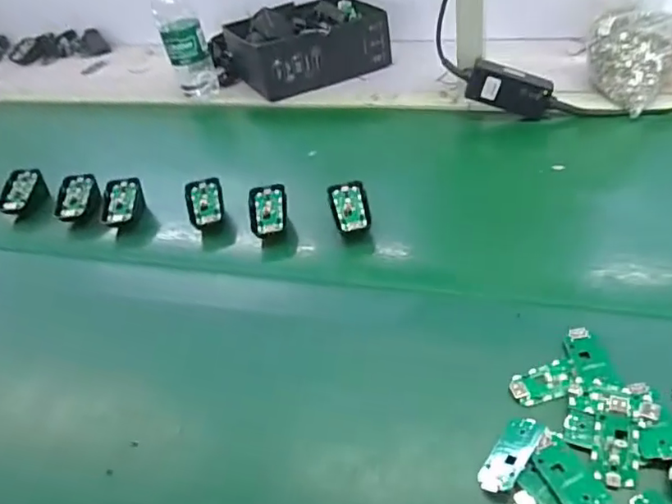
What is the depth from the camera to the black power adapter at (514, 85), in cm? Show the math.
Opposite edges: (469, 75), (550, 103)
Actual span across the view ≈ 11.9 cm
Span in the image = √((550 - 469)² + (103 - 75)²) = 86 px
Focal length ≈ 540 px
Depth = focal length · actual span / span in the image = 540 · 11.9 / 86 = 74.7 cm
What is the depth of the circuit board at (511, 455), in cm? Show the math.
Opposite edges: (533, 419), (488, 493)
Actual span across the view ≈ 6.4 cm
Span in the image = √((533 - 488)² + (493 - 419)²) = 87 px
Depth = focal length · actual span / span in the image = 540 · 6.4 / 87 = 39.7 cm
